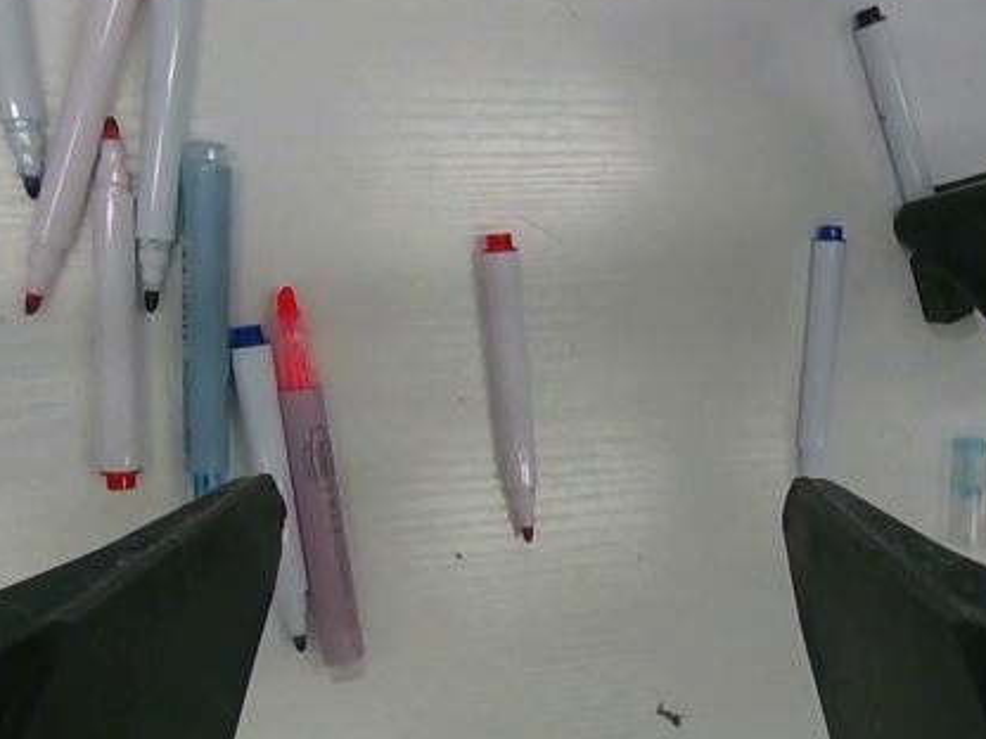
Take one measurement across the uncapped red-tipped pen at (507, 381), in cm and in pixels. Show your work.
Physical size ≈ 8.8 cm
Edges: (493, 232), (522, 539)
Apparent size = √((522 − 493)² + (539 − 232)²) = 308 px
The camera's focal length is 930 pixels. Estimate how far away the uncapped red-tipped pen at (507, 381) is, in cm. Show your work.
Depth = focal length × physical size ÷ apparent size = 930 × 8.8 ÷ 308 = 26.6 cm
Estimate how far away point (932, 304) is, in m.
0.310
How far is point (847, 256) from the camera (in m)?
0.301
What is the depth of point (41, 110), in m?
0.210
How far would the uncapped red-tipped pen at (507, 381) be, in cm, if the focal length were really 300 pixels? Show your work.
Depth = focal length × physical size ÷ apparent size = 300 × 8.8 ÷ 308 = 8.6 cm
